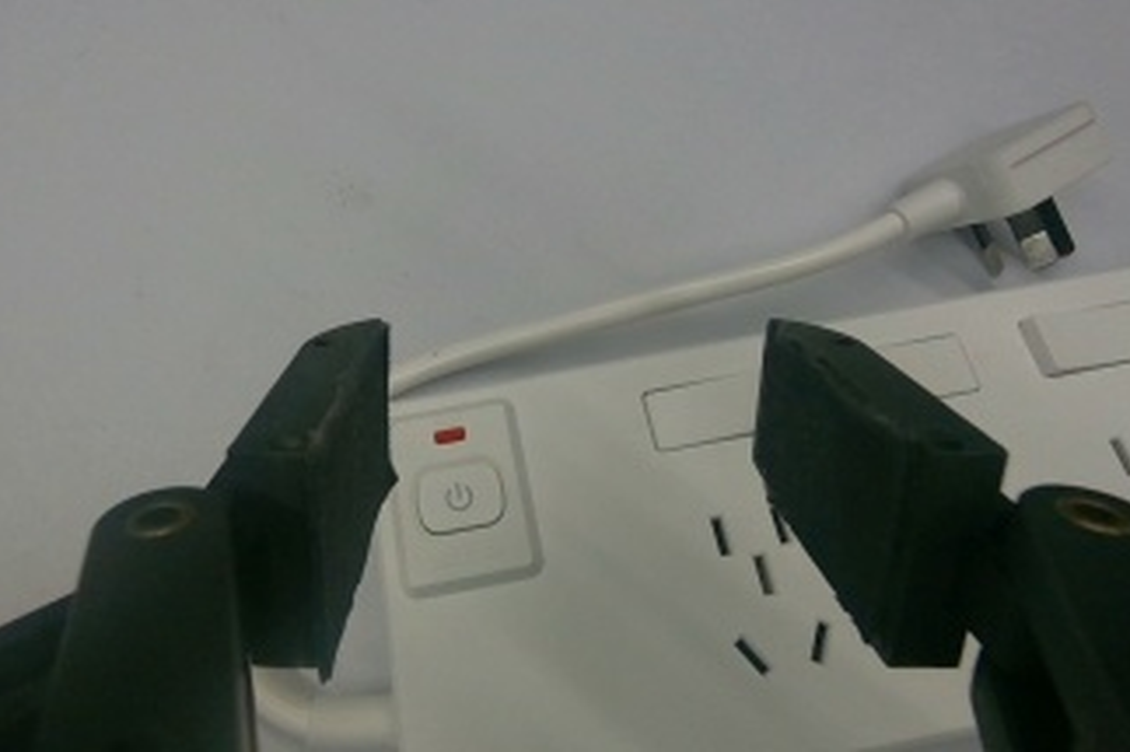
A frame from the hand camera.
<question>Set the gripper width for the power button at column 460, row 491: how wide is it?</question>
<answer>13 millimetres.</answer>
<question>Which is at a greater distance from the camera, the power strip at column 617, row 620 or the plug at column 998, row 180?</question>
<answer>The plug.</answer>
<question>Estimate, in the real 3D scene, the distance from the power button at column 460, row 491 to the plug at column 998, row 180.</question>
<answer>145 millimetres.</answer>
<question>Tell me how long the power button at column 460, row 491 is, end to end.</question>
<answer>18 millimetres.</answer>
